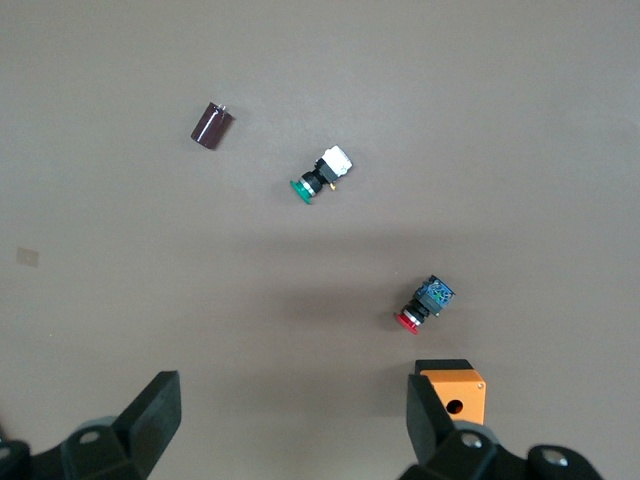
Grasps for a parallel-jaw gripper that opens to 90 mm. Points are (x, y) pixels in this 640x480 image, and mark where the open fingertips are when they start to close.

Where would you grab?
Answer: [[308, 158], [338, 194]]

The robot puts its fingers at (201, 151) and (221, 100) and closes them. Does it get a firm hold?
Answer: Yes

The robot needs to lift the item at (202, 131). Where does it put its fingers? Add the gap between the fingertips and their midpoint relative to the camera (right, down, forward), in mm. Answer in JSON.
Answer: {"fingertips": [[196, 116], [230, 138]], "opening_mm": 50, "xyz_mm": [-140, -146, 494]}

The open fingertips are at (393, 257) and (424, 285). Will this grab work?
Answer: No

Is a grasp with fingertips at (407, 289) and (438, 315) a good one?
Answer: Yes

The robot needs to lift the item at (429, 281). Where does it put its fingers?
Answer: [[427, 322], [433, 264]]

